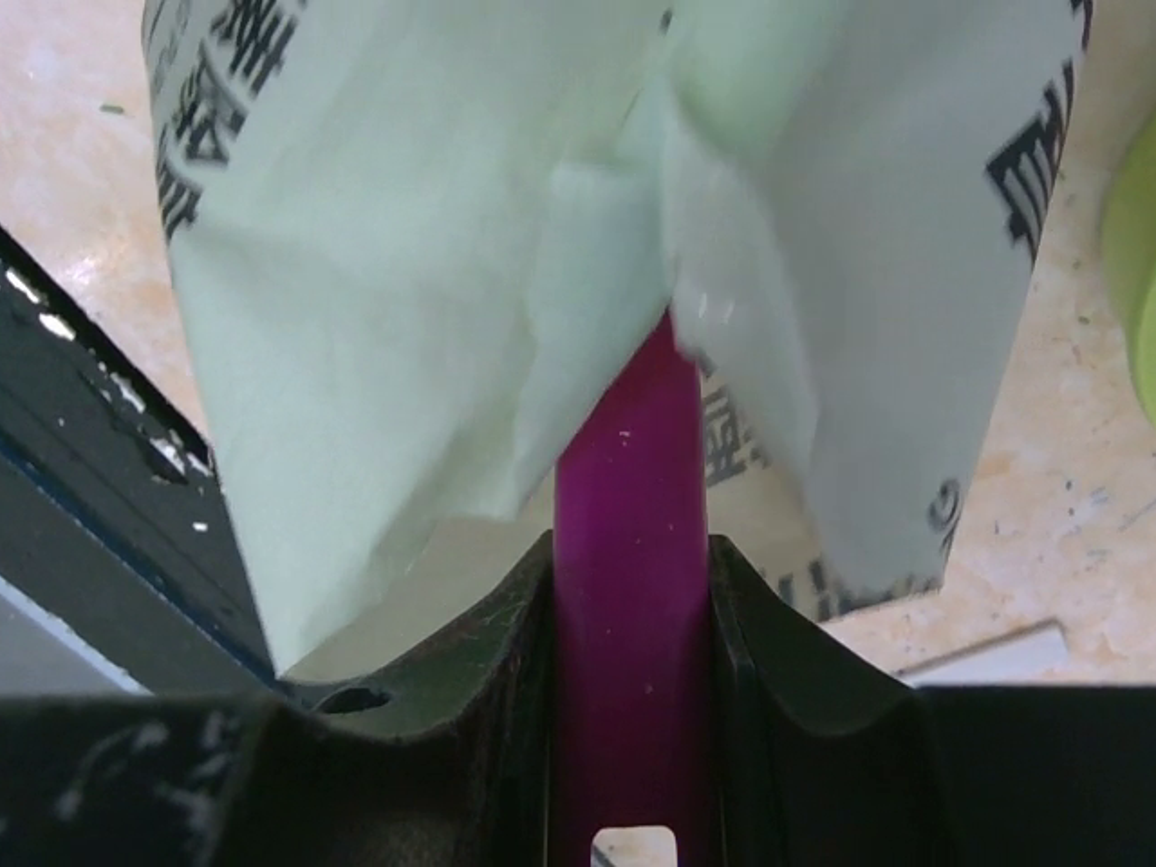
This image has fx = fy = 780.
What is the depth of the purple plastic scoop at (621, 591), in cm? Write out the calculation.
True size ≈ 2.1 cm
Edge pixels: (555, 591), (707, 591)
Apparent size = 707 - 555 = 152 px
Depth = focal length × true size / apparent size = 780 × 2.1 / 152 = 10.8 cm
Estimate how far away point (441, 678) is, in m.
0.08
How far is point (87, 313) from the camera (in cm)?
28.0
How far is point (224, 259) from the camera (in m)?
0.10
